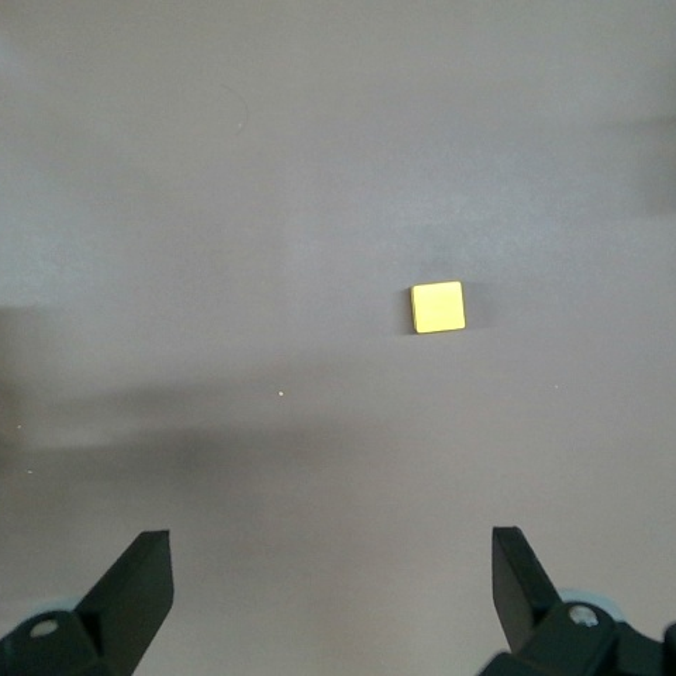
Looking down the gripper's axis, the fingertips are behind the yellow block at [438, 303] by 0.417 metres.
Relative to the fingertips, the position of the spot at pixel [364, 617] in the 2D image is lower.
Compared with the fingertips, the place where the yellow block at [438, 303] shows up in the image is higher.
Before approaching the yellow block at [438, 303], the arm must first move 0.088 metres right and 0.050 metres up.
